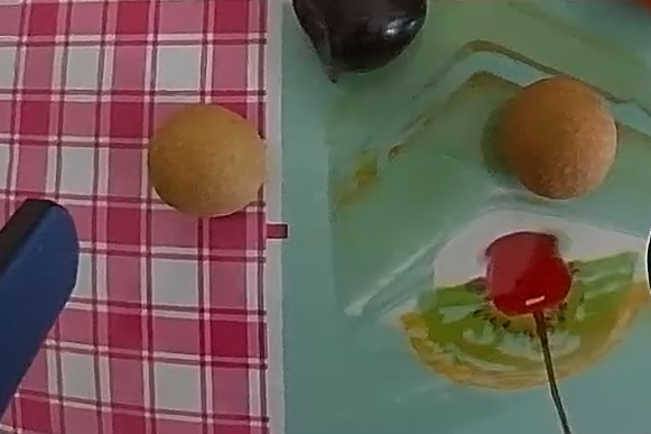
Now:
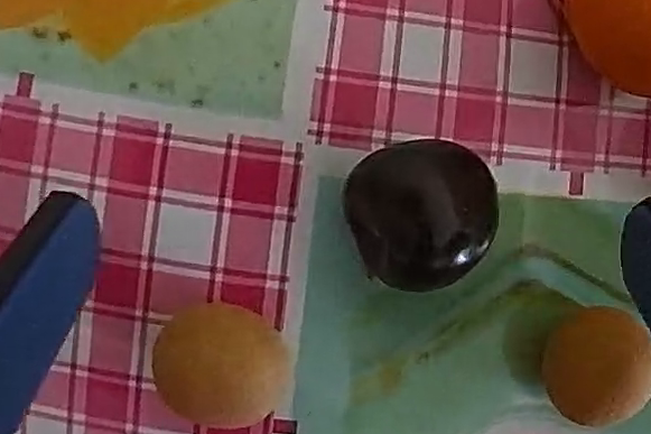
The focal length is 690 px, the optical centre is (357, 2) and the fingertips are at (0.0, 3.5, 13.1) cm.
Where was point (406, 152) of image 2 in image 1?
out of view
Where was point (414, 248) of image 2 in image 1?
[349, 30]
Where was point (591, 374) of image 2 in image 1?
[548, 142]
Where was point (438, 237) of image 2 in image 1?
[370, 19]
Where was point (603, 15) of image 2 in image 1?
out of view
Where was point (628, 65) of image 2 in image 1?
out of view
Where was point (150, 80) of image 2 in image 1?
out of view
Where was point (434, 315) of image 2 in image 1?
[399, 111]
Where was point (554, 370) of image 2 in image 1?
[517, 149]
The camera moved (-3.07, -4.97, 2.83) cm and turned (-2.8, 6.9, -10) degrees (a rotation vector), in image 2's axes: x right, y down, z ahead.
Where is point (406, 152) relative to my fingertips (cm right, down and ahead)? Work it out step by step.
In image 1: out of view, so can't triangulate
Depth by eye ≈ 12.7 cm
Right of the camera = (x - centre x) × depth / focal length = (406 - 357) × 12.7 / 690 = 0.9 cm
Down from the camera = (y - centre y) × depth / focal length = (152 - 2) × 12.7 / 690 = 2.8 cm
From the fingertips = (right, down, depth) - fingertips = (0.9, 2.8, 12.7) - (0.0, 3.5, 13.1) = (0.9, -0.7, -0.4) cm
If I closed now, would that point be between the fingertips? yes
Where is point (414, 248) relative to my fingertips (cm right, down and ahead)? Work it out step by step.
In image 1: (349, 30)
Lens distortion: small
Corrected for the turn = (349, 30) rotated by (2.8, -6.9, 10) degrees = (264, -13)
Parallax in y = -13 - 248 = -261 px
Pixels from centre = -13 - 2 = -15 px
Depth = (focal length × move down - pixels from centre × move ahead) / parallax = (690 × (-4.97) - (-15) × 2.83) / (-261) = (-3429.3 - (-42.45)) / (-261) = -3386.85 / (-261) = 13.0 cm
Right of the camera ≈ 1.1 cm
Down from the camera ≈ 4.9 cm
From the fingertips = (right, down, depth) - fingertips = (1.1, 4.9, 13.0) - (0.0, 3.5, 13.1) = (1.1, 1.4, -0.1) cm
If I closed now, would that point be between the fingertips? maybe
